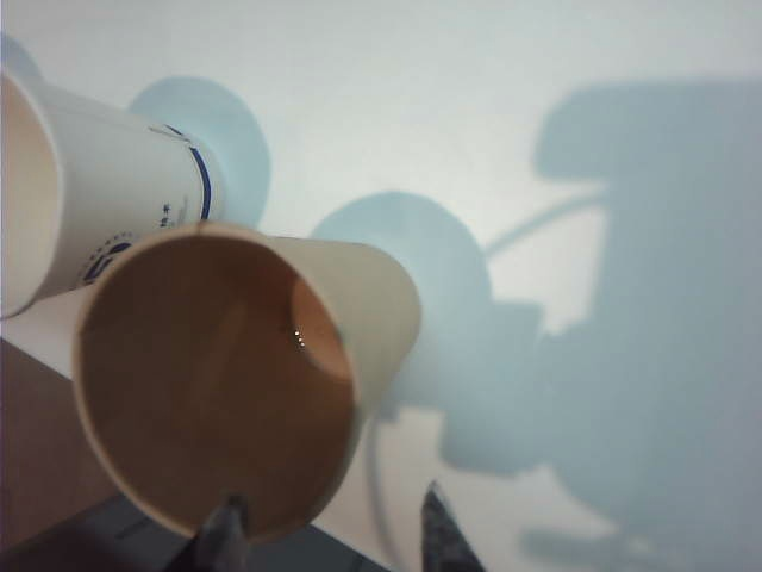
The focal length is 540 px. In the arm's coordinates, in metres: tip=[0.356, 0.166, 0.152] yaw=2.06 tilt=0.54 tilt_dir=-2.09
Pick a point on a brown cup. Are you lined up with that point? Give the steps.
Brown cup: at (220, 381)
Where the gripper would land: (458, 356)
Error right in the picture ~ -0.066 m
Error up in the picture ~ -0.002 m
Picture right, in the arm's axes = (cos(yaw), sin(yaw)) = (cos(2.06), sin(2.06)) = (-0.470, 0.883)
Picture up, in the arm's axes = (-sin(yaw), cos(yaw)) = (-0.883, -0.470)
Move = error right * picture right + error up * picture up = -0.066 * (-0.470, 0.883) + (-0.002) * (-0.883, -0.470) = (0.033, -0.057) m
Target = tip + move = (0.356, 0.166) + (0.033, -0.057) = (0.389, 0.109) m
Length of the move = sqrt(0.033**2 + (-0.057)**2) = 0.066 m
Lined up (within 0.02 m)? 0.066 >= 0.02, so no
